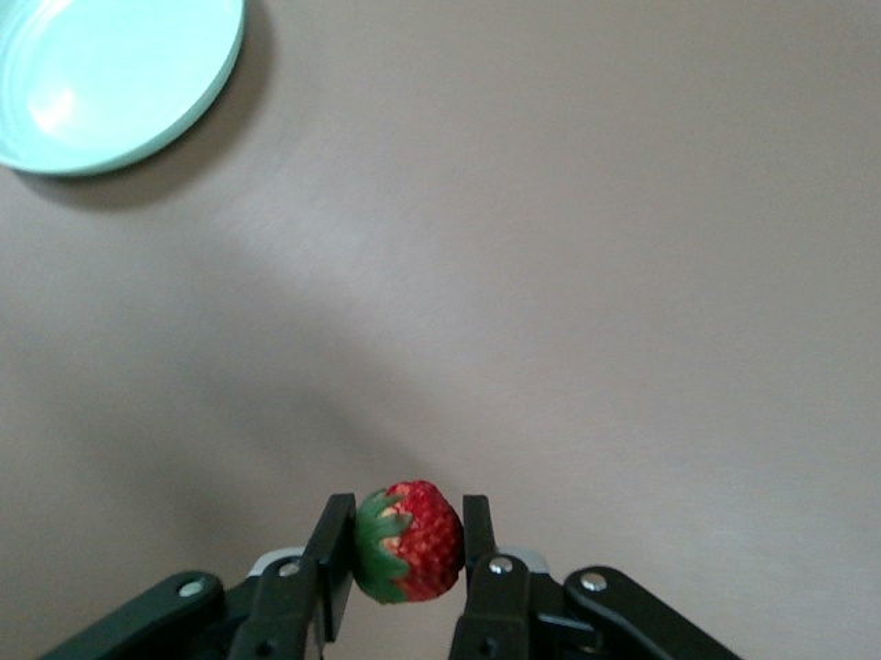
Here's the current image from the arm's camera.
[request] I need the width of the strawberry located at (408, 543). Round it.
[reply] 3 centimetres
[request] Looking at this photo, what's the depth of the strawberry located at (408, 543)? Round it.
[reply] 13 centimetres
